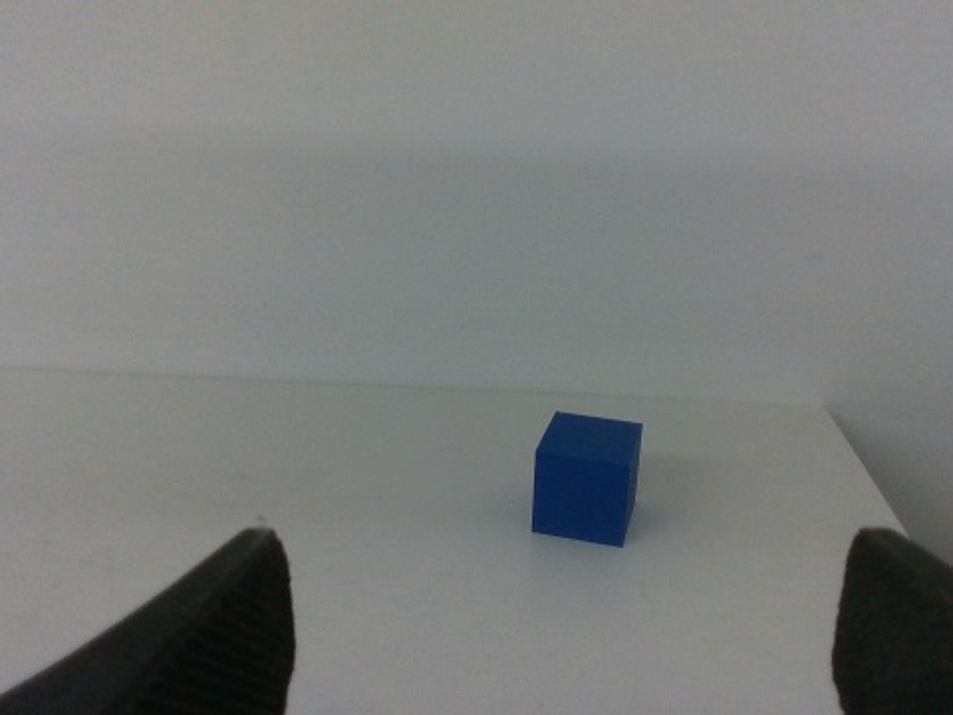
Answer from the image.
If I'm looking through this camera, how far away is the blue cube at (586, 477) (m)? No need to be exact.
0.46
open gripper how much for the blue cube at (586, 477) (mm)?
53
